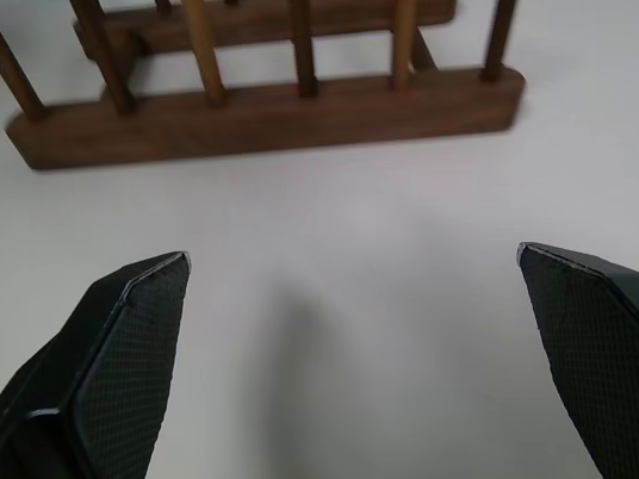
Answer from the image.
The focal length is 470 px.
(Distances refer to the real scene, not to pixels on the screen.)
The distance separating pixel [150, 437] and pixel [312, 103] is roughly 15 cm.
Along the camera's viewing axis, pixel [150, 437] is 8 cm out.
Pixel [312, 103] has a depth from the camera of 19 cm.
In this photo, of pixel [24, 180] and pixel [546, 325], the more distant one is pixel [24, 180].
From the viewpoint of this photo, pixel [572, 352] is 8 cm away.
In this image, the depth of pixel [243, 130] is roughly 20 cm.
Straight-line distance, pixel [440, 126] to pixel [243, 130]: 8 cm.
